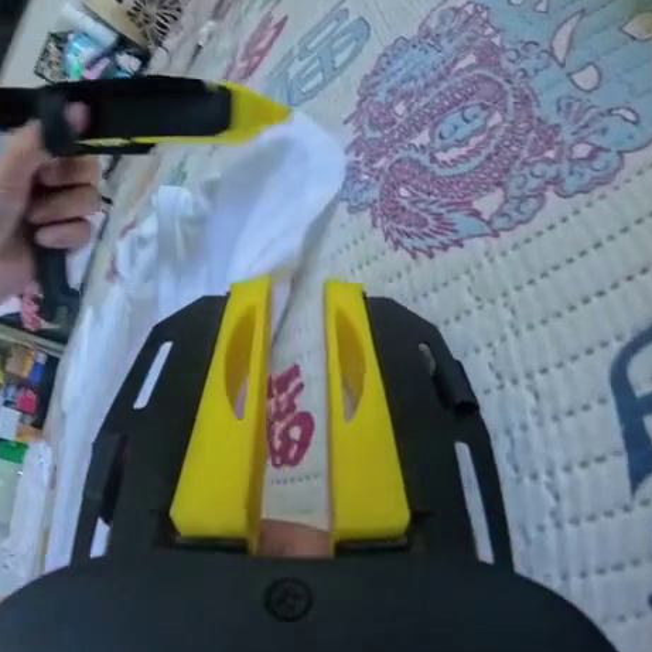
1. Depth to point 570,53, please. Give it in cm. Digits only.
11.4
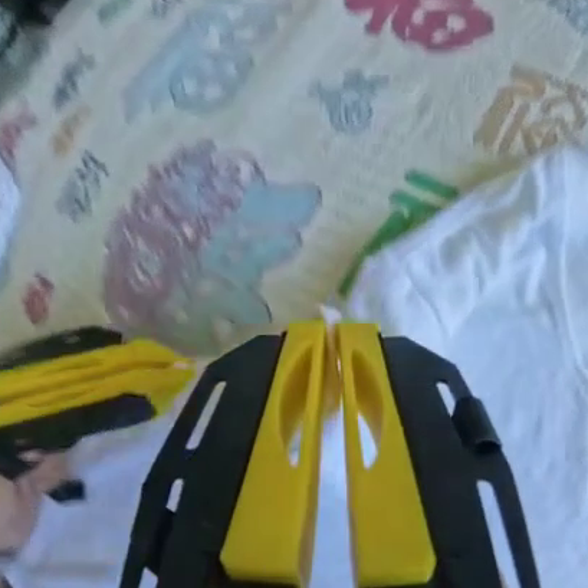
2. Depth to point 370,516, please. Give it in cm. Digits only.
6.2
